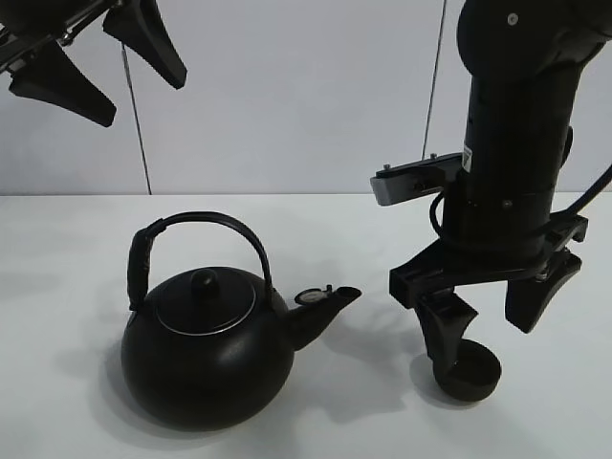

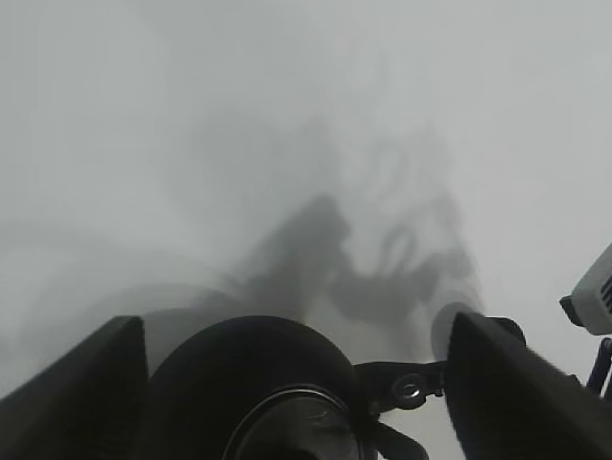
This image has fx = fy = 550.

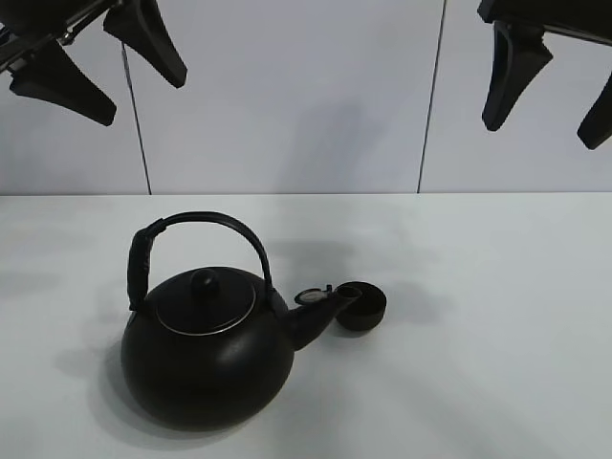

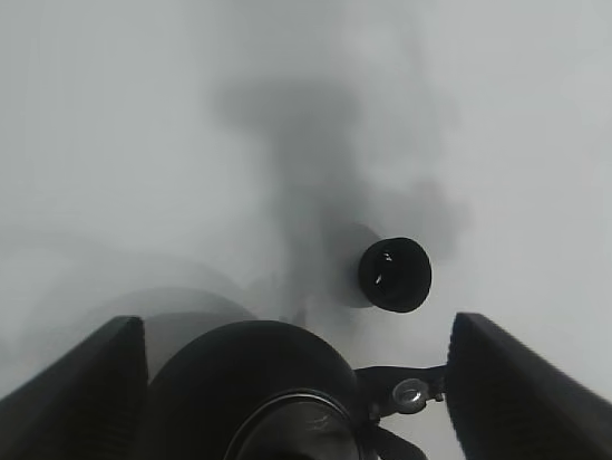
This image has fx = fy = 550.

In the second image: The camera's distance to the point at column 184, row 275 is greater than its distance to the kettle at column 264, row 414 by 81 millimetres.
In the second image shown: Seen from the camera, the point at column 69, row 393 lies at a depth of 85 millimetres.
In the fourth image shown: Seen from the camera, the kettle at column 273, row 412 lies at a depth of 260 millimetres.
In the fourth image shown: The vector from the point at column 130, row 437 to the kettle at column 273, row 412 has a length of 156 millimetres.
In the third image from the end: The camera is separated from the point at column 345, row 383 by 295 millimetres.
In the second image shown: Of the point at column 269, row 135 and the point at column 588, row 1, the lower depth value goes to the point at column 269, row 135.
